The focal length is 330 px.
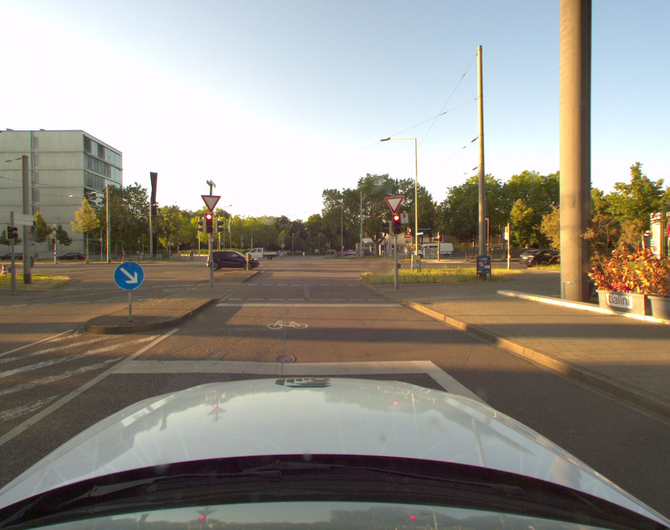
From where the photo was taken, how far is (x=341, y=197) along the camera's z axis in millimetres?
68248

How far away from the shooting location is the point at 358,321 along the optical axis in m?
7.73

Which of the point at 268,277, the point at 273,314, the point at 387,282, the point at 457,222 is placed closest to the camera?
the point at 273,314

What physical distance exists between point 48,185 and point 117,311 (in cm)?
7796

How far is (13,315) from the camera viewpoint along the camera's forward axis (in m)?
8.20

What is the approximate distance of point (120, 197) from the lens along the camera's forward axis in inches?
2611

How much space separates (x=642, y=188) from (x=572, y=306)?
21.1 meters

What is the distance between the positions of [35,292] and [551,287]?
21662mm

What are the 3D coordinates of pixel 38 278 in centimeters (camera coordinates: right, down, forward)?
(-1738, 83, 1775)

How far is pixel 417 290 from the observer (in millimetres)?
13857

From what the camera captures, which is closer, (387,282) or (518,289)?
(518,289)

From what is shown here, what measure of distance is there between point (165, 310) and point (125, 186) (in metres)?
74.5

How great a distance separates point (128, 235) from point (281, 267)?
44.5m

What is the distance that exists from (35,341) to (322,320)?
5.57 m

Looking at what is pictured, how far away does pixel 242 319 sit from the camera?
25.1 ft

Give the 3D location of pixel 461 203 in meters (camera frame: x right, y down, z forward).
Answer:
(24.04, -11.92, 67.58)

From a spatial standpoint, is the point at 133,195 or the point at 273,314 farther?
the point at 133,195

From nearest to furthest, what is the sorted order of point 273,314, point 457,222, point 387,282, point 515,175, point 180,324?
point 180,324 < point 273,314 < point 387,282 < point 457,222 < point 515,175

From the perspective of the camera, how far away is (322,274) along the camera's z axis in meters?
22.2

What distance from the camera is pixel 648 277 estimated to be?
7.28 m

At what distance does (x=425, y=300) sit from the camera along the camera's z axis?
1061cm

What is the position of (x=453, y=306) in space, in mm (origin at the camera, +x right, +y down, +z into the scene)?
(3051, 1059, 9226)

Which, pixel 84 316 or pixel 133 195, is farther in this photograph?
pixel 133 195
